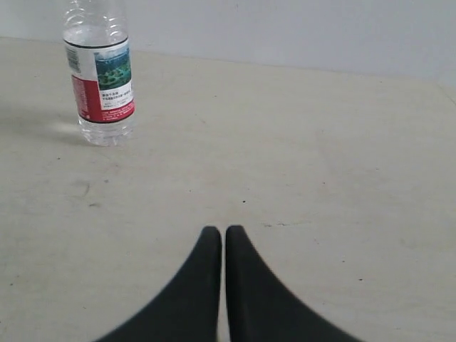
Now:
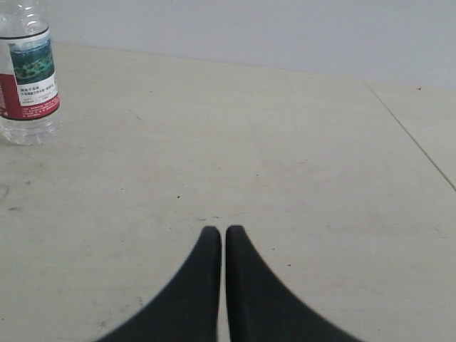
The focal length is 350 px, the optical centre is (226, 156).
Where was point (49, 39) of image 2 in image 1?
[128, 48]
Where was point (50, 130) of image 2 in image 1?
[125, 133]
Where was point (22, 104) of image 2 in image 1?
[103, 108]
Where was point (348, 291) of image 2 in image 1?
[426, 311]
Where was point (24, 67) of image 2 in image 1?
[106, 74]
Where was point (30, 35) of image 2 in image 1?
[112, 44]
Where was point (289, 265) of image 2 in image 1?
[361, 279]
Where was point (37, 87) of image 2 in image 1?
[116, 92]
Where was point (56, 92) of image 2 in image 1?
[132, 97]
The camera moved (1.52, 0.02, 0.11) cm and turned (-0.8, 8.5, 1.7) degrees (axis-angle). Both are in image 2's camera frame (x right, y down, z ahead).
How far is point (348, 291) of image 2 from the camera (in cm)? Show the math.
Match in image 1: (426, 311)
Lens distortion: small
Corrected for the turn = (426, 311) rotated by (0.8, -8.5, -1.7) degrees = (365, 290)
Shift in x = 365 − 348 = 17 px
Pixels from centre = 365 − 226 = 139 px
Depth = (focal length × move right − pixels from centre × move ahead) ÷ shift = (350 × 1.52 − 139 × 0.11) ÷ 17 = (532 − 15.29) ÷ 17 = 516.71 ÷ 17 = 30.4 cm
